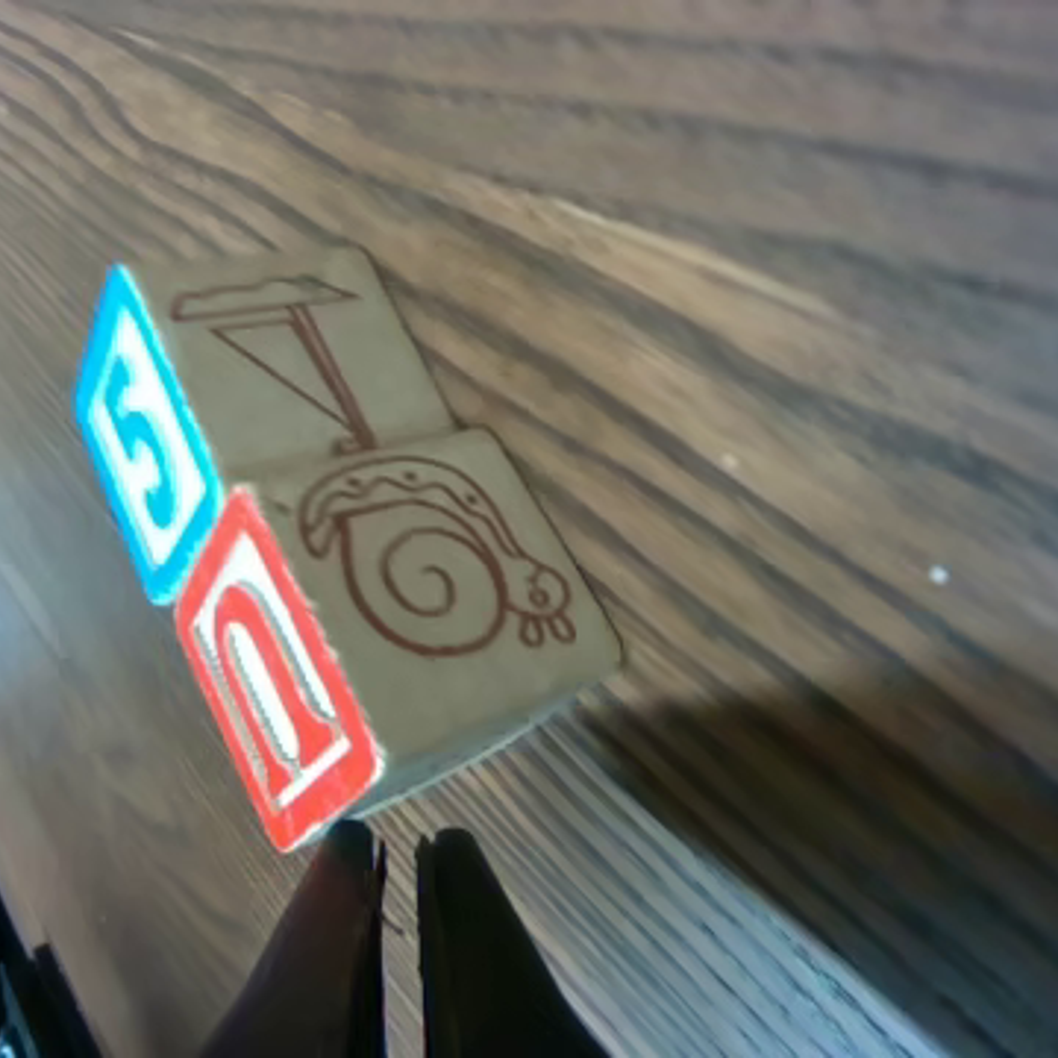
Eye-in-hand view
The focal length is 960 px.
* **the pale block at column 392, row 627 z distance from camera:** 0.086 meters
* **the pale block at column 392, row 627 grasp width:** 0.040 meters
